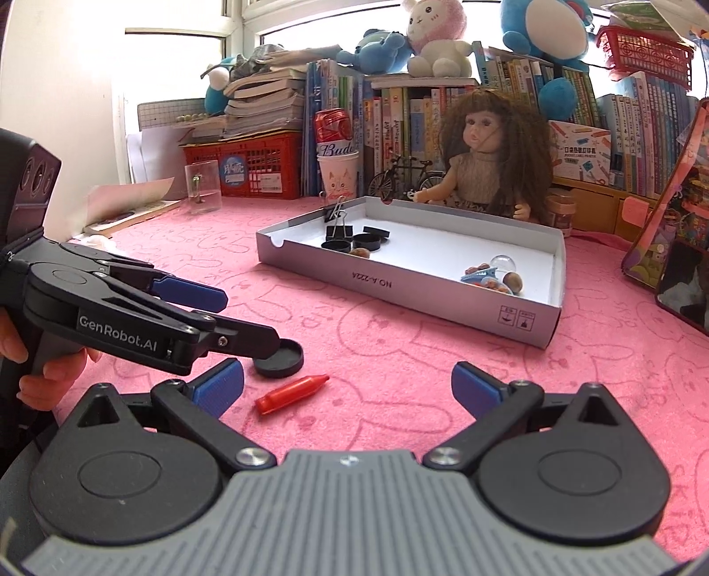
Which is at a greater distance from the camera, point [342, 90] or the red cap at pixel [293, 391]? Point [342, 90]
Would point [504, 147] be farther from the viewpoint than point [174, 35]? No
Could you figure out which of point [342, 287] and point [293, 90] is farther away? Point [293, 90]
